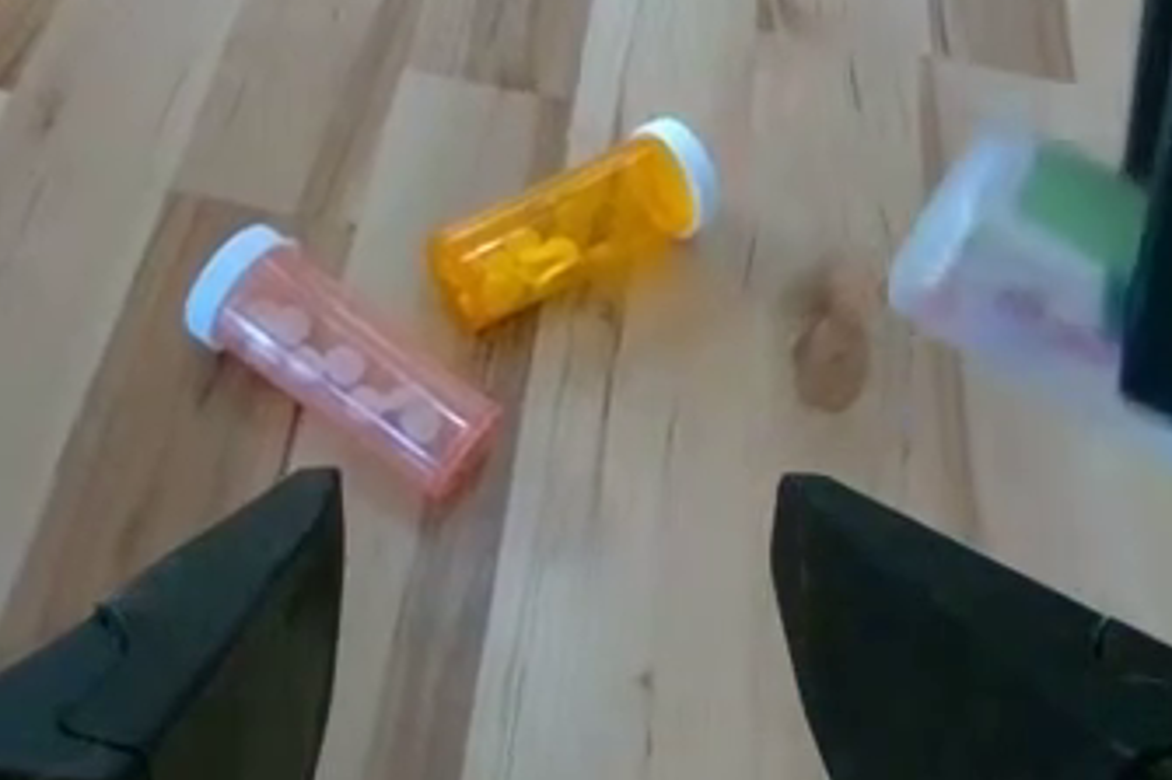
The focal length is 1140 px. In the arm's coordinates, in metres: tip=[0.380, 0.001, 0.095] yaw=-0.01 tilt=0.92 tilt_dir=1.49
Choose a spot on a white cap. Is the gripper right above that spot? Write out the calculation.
White cap: at (253, 239)
Spot straight below the gripper: (482, 773)
Error right in the image ≈ -0.047 m
Error up in the image ≈ 0.096 m
Image right, in the arm's axes = (cos(yaw), sin(yaw)) = (cos(-0.01), sin(-0.01)) = (1.000, -0.010)
Image up, in the arm's axes = (-sin(yaw), cos(yaw)) = (0.010, 1.000)
Move = error right · image right + error up · image up = -0.047 · (1.000, -0.010) + 0.096 · (0.010, 1.000) = (-0.046, 0.096) m
Goal = tip + move = (0.380, 0.001) + (-0.046, 0.096) = (0.334, 0.097) m
Length of the move = √((-0.046)² + 0.096²) = 0.106 m
Lined up (within 0.02 m)? 0.106 ≥ 0.02, so no
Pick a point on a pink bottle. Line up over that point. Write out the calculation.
Pink bottle: at (271, 309)
Spot straight below the gripper: (482, 773)
Error right in the image ≈ -0.044 m
Error up in the image ≈ 0.084 m
Image right, in the arm's axes = (cos(yaw), sin(yaw)) = (cos(-0.01), sin(-0.01)) = (1.000, -0.010)
Image up, in the arm's axes = (-sin(yaw), cos(yaw)) = (0.010, 1.000)
Move = error right · image right + error up · image up = -0.044 · (1.000, -0.010) + 0.084 · (0.010, 1.000) = (-0.043, 0.084) m
Goal = tip + move = (0.380, 0.001) + (-0.043, 0.084) = (0.337, 0.085) m
Length of the move = √((-0.043)² + 0.084²) = 0.094 m
Already lined up (within 0.02 m)? 0.094 ≥ 0.02, so no
